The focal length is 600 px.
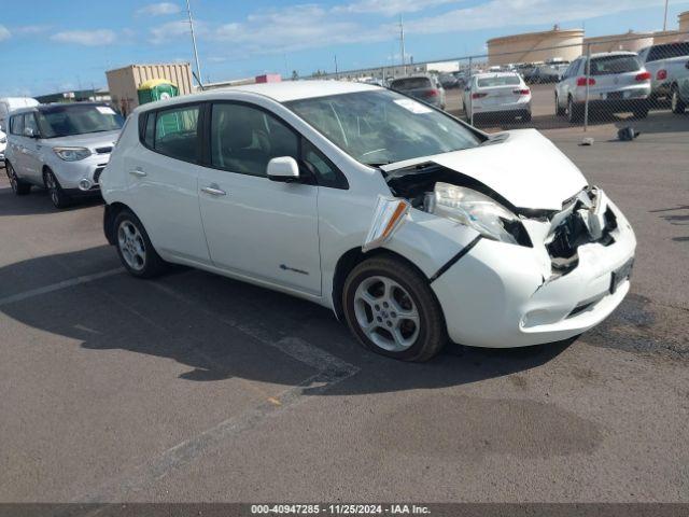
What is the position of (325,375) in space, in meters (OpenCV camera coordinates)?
(-0.12, 0.73, 3.79)

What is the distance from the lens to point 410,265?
3572 mm

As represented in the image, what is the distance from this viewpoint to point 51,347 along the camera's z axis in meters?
4.58

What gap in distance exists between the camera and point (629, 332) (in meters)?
4.02

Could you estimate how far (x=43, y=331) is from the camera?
16.1ft

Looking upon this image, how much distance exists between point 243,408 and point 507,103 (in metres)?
14.8

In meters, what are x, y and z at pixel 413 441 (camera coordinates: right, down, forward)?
(0.35, 0.93, 3.06)

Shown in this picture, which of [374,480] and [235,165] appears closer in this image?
[374,480]

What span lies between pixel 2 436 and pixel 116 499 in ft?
3.53

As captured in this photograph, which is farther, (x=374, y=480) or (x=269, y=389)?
(x=269, y=389)

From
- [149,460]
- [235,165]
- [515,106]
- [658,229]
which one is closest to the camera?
[149,460]

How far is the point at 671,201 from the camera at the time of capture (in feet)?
23.9

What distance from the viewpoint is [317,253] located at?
13.2 ft

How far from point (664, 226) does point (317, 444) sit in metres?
4.90

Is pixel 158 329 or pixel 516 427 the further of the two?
pixel 158 329

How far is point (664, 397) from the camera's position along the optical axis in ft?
10.6

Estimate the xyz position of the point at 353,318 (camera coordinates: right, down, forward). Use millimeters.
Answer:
(61, 396, 3994)

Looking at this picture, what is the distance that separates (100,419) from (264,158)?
2062 millimetres

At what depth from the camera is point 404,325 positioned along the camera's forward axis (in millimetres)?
3857

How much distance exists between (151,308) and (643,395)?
383cm

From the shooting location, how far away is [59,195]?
10.3m

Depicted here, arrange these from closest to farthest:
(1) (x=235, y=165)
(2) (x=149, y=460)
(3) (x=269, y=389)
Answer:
(2) (x=149, y=460)
(3) (x=269, y=389)
(1) (x=235, y=165)

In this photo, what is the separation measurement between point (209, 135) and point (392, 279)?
210cm
